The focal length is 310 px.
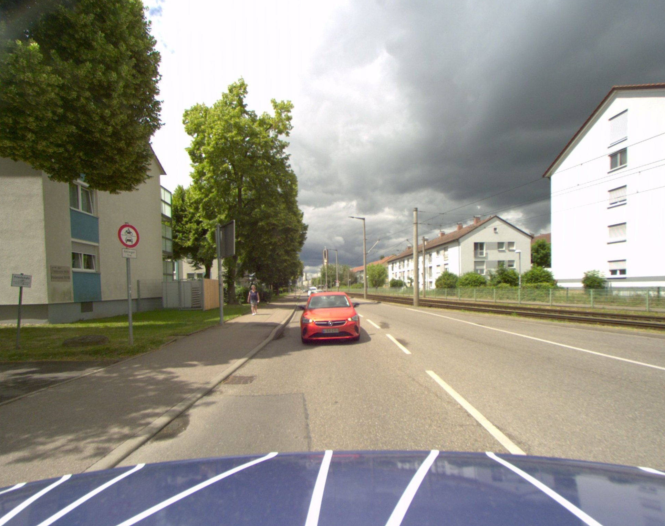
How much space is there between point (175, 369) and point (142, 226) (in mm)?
15729

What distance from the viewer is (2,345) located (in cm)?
829

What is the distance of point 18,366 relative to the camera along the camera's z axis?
6509 mm

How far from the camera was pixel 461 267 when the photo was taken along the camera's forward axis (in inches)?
1837

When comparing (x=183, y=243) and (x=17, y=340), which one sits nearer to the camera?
(x=17, y=340)

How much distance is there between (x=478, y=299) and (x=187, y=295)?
2333 cm

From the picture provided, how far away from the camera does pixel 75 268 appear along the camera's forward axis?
1399cm

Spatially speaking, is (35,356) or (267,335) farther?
(267,335)

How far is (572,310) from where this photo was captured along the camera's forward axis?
18.9m

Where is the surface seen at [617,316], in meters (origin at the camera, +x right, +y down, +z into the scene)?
(14.40, 2.74, 15.76)

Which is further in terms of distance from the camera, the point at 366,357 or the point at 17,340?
the point at 17,340

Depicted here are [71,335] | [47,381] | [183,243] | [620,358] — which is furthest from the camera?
[183,243]

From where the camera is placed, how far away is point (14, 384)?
5319 millimetres

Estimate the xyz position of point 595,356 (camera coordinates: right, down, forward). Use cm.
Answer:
(572, 205, 668)

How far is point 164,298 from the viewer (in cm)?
1897

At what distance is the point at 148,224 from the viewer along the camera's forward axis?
19.8 metres

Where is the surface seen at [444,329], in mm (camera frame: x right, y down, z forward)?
(4204, 2491, 11557)

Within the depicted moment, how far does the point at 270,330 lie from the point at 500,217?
45898 millimetres

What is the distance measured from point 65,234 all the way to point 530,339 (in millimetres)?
17533

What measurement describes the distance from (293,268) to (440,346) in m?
38.8

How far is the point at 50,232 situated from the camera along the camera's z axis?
12.2m

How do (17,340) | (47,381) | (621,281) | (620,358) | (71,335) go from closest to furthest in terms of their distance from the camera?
(47,381), (620,358), (17,340), (71,335), (621,281)

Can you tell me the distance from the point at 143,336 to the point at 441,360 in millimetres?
9136
